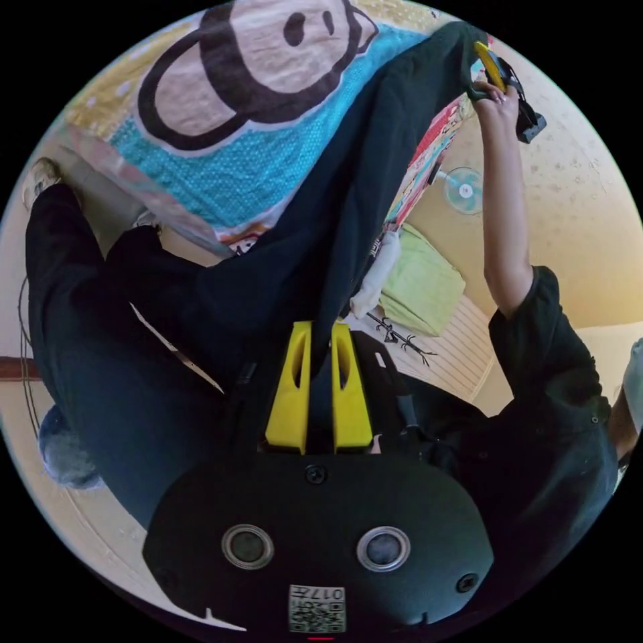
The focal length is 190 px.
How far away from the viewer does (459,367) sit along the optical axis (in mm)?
1867

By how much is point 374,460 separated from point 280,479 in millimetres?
29

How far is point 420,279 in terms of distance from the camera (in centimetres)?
160.1

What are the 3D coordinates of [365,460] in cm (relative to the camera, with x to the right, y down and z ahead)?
(1.2, 4.1, 5.0)

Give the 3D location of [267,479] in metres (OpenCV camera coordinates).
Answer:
(-0.017, 0.045, 0.044)

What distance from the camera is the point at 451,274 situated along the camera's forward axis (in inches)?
64.06

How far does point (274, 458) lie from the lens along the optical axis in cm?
5.0

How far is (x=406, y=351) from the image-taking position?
185.5cm

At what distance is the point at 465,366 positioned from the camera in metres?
1.868

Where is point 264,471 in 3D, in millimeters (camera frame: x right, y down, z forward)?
(-19, 43, 46)

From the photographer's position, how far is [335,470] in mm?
47

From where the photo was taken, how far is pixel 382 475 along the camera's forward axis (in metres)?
0.045

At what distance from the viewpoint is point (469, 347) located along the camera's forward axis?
1.860m
